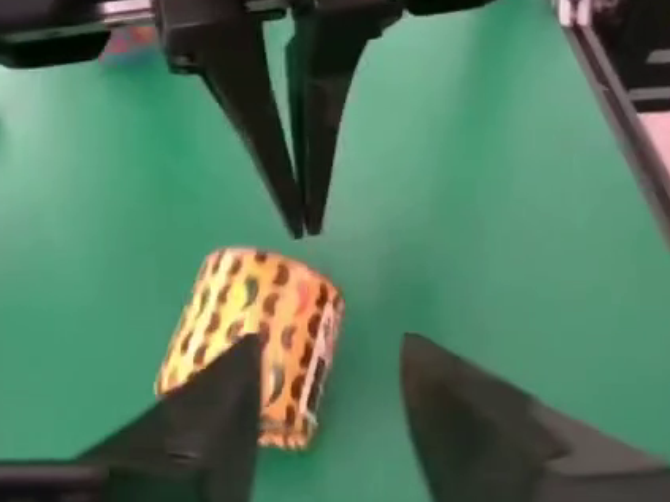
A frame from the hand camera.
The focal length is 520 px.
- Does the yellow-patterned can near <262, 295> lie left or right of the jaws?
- left
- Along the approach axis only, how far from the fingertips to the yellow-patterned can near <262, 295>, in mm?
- 75 mm
